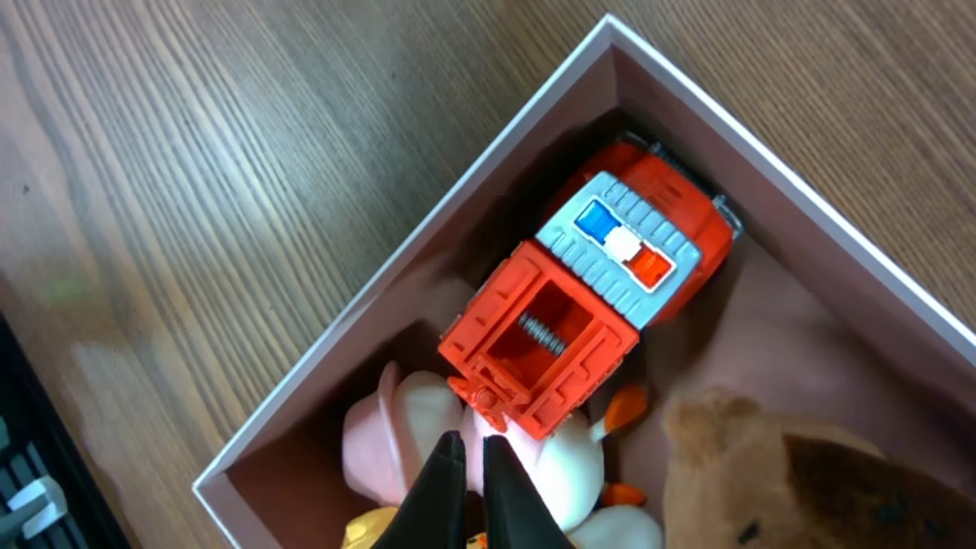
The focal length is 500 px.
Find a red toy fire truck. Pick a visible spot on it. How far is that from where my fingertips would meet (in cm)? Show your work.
Where the fingertips would meet: at (482, 454), depth: about 9.5 cm
Red toy fire truck: at (626, 252), depth: about 13.5 cm
Ahead = object depth - fingertip depth = 13.5 - 9.5 = 4.0 cm
Right of the fingertips: about 3.9 cm
Down from the fingertips: about -4.0 cm
Straight-line distance = sqrt(ahead^2 + right^2 + down^2) = sqrt(4.0^2 + 3.9^2 + (-4.0)^2) = 6.9 cm
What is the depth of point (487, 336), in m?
0.153
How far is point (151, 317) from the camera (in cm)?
28.2
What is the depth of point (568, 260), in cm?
14.3
